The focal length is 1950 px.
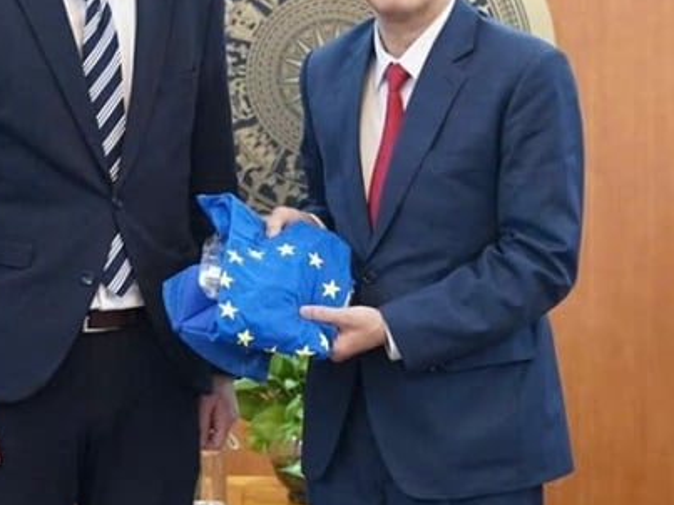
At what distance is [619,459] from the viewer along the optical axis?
4223 millimetres

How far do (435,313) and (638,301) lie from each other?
2.12 meters

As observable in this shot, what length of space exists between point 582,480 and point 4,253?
2.22 meters

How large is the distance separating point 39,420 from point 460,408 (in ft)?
1.62

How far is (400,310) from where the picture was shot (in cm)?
215

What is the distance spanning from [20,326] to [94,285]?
3.8 inches

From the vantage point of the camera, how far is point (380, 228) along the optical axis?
2.22 m

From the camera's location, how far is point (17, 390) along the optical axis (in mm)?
2245

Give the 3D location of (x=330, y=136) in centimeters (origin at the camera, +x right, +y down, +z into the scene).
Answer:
(-1, -14, 231)

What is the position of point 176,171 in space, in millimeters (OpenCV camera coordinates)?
(-194, -98, 2358)

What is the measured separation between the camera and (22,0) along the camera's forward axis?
2283mm

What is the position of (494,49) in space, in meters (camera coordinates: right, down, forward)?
(0.18, -0.23, 2.22)

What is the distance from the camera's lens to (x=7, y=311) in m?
2.26

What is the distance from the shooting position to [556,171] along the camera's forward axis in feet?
7.17

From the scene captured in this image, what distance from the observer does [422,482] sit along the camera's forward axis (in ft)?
7.17

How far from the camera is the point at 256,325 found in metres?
2.13

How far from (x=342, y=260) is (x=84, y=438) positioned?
389mm

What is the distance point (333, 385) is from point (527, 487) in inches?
9.9
